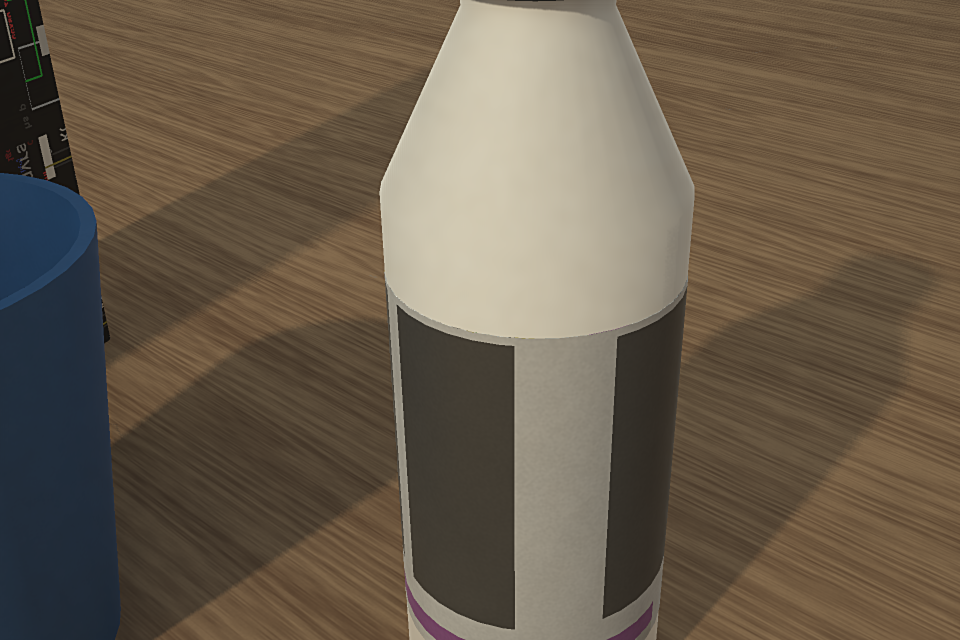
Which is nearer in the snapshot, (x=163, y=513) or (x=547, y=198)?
(x=547, y=198)

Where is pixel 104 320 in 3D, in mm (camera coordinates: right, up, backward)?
(-128, 0, -368)

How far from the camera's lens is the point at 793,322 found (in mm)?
376

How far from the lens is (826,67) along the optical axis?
64.4cm

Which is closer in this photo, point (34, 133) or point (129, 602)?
point (129, 602)

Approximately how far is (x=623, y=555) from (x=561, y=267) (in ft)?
0.218

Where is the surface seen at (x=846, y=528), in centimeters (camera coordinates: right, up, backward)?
(9.6, -5.4, -28.1)

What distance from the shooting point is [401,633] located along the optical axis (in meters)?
0.251

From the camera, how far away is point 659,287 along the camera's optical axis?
7.23 inches

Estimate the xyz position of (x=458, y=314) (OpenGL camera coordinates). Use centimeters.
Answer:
(-0.4, 0.1, -18.1)

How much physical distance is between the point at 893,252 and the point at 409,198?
29.8 centimetres

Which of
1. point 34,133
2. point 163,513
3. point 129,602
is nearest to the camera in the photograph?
point 129,602

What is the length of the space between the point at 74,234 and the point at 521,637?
0.404ft

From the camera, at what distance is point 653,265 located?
18.0 centimetres

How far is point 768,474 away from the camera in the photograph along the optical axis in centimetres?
30.1

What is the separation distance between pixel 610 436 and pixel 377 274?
0.234 m

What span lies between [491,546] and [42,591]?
0.093 m

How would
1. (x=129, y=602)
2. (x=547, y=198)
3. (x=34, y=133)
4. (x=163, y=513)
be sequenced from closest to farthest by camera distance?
(x=547, y=198), (x=129, y=602), (x=163, y=513), (x=34, y=133)

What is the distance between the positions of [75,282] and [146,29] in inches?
23.87

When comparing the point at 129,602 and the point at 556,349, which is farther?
the point at 129,602

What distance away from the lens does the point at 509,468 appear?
193 mm

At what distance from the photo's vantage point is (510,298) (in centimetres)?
17.6

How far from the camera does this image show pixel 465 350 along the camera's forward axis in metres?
0.184
